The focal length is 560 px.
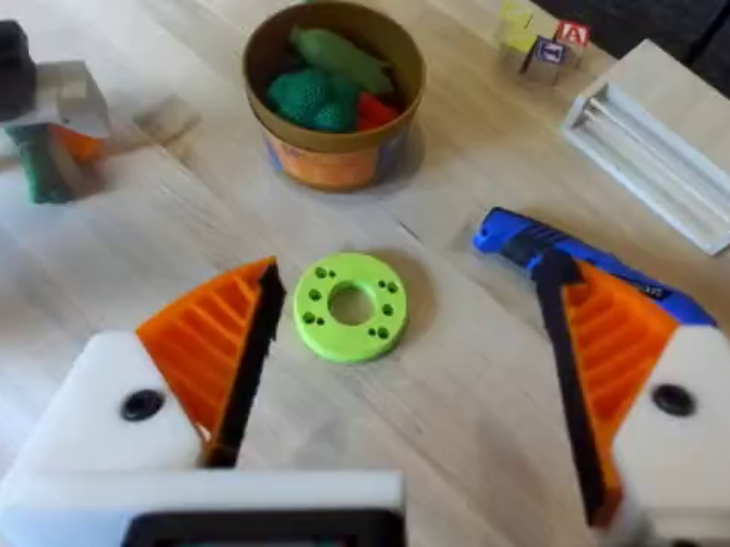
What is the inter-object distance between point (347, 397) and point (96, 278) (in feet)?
0.716

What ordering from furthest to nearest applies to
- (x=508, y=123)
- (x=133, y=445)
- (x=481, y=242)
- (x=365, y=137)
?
(x=508, y=123) → (x=481, y=242) → (x=365, y=137) → (x=133, y=445)

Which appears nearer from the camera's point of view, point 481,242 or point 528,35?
point 481,242

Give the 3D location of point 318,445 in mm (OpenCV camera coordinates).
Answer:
(-33, 125, 406)

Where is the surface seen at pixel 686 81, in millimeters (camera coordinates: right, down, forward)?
(304, -182, 509)

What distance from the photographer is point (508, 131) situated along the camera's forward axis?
1.757ft

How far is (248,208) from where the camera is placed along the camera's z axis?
482 millimetres

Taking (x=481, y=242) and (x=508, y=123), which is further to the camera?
(x=508, y=123)

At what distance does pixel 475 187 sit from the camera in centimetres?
50.7

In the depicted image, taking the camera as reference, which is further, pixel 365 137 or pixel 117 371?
pixel 365 137

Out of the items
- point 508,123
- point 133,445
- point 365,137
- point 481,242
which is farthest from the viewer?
point 508,123

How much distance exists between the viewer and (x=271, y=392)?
420mm

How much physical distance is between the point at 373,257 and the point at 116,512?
0.380 metres

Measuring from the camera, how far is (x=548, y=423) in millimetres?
422

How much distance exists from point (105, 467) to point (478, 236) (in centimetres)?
39.0

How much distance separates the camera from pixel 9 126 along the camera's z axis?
0.440m

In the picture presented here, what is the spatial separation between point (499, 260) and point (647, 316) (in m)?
0.339

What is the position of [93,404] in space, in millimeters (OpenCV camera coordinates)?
(-56, 27, 120)

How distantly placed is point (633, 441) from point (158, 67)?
553mm

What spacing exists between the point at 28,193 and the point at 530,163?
440 millimetres

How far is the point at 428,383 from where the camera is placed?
42.9 centimetres

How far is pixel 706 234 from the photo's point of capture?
48.8 cm

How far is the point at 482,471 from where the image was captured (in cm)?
40.5
